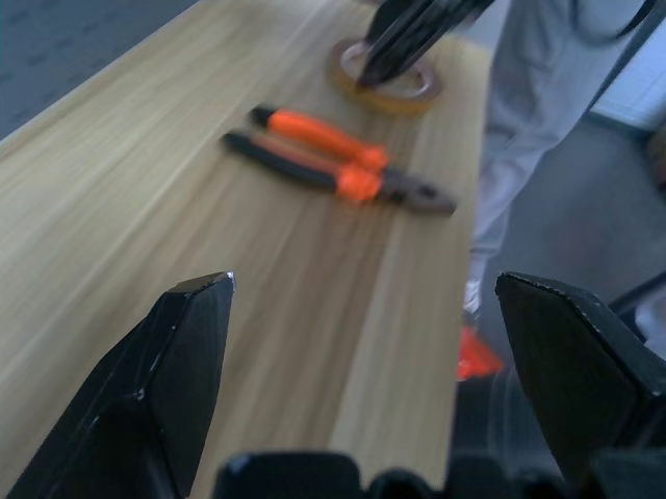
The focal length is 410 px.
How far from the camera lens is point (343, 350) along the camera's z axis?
211mm

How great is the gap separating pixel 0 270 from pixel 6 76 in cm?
11.6

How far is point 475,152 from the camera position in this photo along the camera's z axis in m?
0.337

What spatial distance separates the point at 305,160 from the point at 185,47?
0.166 m

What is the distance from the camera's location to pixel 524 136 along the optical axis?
77.6 cm

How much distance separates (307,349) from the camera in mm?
207

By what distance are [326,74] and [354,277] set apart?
21.1cm

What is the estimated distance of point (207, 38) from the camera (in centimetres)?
35.4

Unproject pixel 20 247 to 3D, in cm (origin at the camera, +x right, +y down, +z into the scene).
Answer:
(-15.9, -0.3, 20.6)

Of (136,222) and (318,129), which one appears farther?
(318,129)

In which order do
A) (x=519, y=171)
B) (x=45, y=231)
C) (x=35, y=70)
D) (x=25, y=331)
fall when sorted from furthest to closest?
1. (x=519, y=171)
2. (x=35, y=70)
3. (x=45, y=231)
4. (x=25, y=331)

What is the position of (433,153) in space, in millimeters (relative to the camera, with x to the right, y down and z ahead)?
(80, -79, 324)

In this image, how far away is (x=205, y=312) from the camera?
8.2 centimetres

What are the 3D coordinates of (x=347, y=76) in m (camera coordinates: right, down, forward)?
(0.013, -0.154, 0.355)

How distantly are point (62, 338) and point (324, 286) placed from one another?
12.8cm

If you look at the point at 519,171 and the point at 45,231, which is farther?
the point at 519,171

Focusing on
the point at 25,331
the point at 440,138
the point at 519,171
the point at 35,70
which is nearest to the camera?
the point at 25,331

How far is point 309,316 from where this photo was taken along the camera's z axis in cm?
21.8

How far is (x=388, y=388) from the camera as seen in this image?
0.670ft

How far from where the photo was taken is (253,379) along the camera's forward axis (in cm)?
19.3

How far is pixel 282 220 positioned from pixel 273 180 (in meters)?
0.035

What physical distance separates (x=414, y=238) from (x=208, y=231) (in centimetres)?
12.8

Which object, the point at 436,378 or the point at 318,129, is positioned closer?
the point at 436,378
